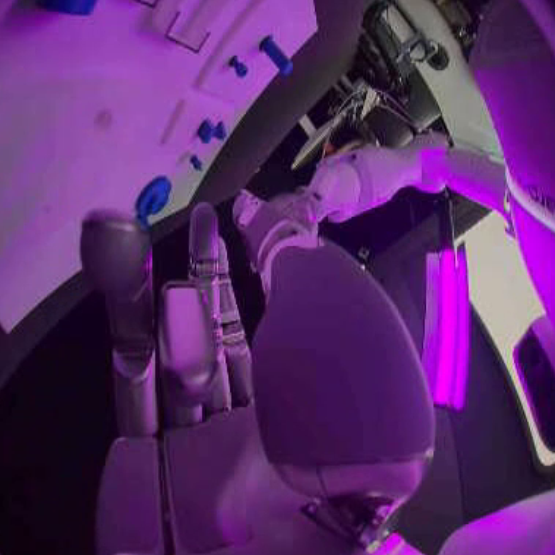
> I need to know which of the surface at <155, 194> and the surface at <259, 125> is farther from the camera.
the surface at <259, 125>
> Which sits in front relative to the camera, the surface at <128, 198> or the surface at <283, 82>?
the surface at <128, 198>
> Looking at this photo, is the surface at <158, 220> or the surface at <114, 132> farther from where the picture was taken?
the surface at <158, 220>
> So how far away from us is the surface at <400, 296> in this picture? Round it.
around 202 cm
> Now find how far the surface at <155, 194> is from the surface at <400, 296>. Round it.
around 241 cm
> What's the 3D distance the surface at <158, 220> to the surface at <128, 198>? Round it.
around 14 cm
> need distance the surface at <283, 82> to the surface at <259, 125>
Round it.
around 11 cm
